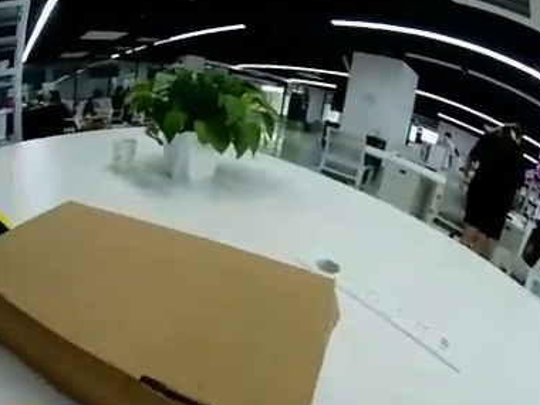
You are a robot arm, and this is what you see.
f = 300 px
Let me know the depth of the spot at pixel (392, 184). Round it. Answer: 114 inches
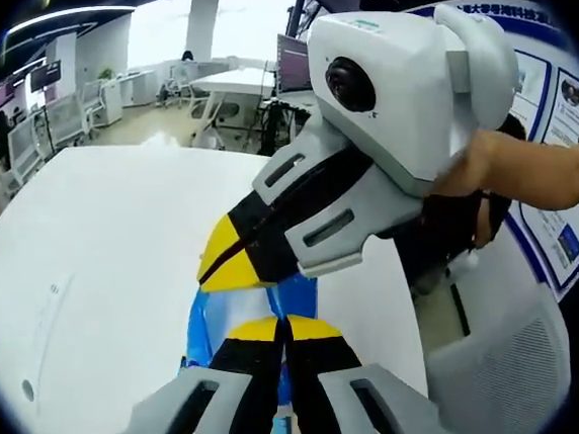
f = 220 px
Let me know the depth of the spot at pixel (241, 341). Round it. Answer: 3 inches
